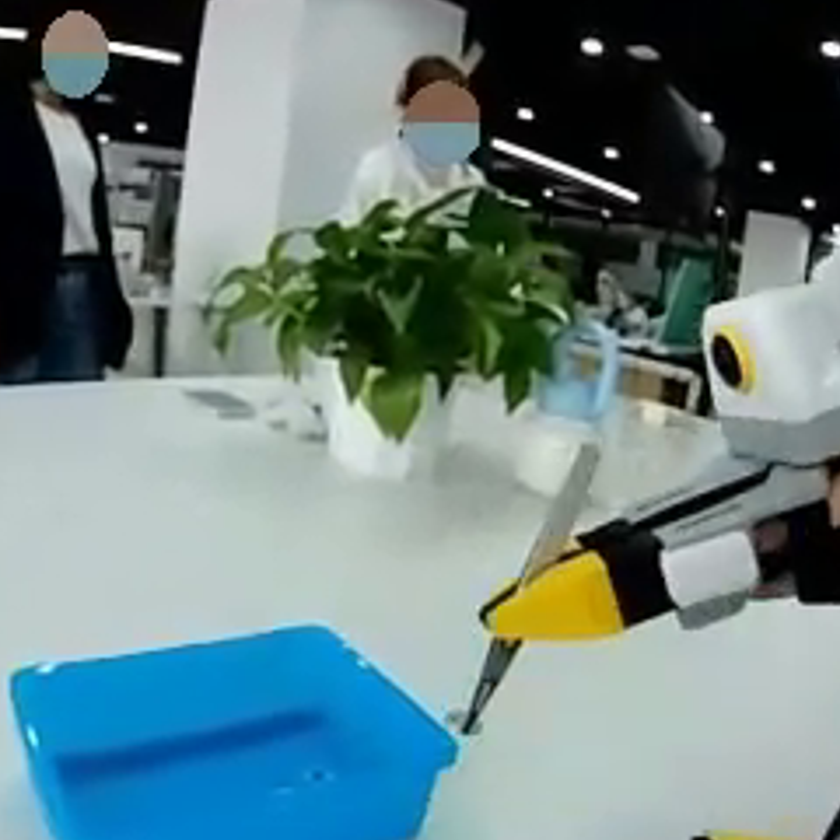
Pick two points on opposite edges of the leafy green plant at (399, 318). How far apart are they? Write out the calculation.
Actual size ≈ 33.9 cm
Endpoints: (277, 352), (564, 273)
Size in pixels = sqrt((564 - 277)^2 + (352 - 273)^2) = 298 px
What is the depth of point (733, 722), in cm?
40.9
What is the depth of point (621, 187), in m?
4.532
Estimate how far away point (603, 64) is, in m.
3.559
